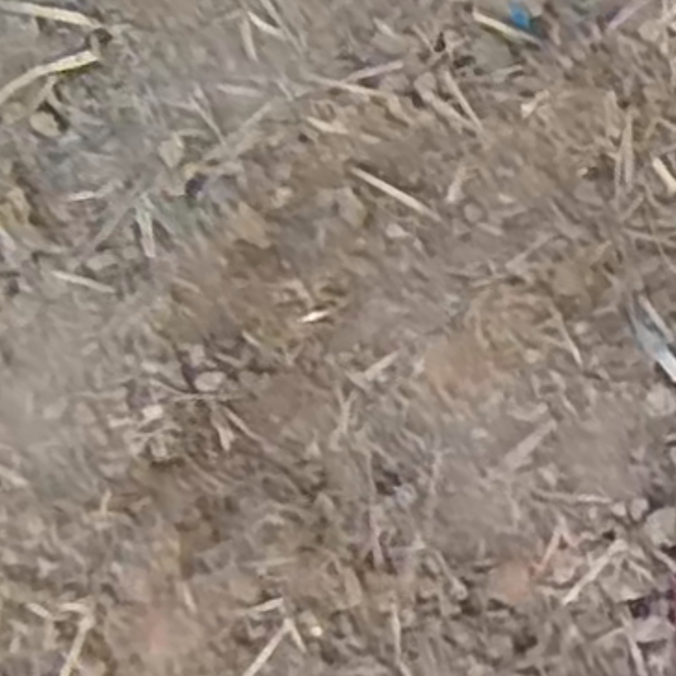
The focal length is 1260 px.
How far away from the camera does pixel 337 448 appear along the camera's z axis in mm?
505

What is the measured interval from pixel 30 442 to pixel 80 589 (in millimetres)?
61

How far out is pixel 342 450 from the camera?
0.504 m

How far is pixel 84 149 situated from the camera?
57.2 cm

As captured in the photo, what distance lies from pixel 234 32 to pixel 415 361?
0.185 meters

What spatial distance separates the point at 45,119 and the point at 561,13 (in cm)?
23.7

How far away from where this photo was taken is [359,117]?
550 mm

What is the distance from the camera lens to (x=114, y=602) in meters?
0.511

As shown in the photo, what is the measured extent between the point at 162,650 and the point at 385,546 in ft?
0.290

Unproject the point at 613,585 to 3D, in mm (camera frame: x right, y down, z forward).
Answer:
(107, 95, 493)

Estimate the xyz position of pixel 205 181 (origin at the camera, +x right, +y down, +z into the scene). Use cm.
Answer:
(-5.6, -6.8, 54.9)

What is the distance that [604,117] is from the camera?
0.531 meters

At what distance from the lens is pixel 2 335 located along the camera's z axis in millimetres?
553

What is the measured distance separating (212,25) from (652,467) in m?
0.279

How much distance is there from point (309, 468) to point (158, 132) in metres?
0.166

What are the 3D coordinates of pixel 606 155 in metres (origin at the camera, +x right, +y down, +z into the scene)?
(0.115, -0.078, 0.527)

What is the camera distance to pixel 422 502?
0.496 meters

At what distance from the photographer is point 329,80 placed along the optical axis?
1.823ft
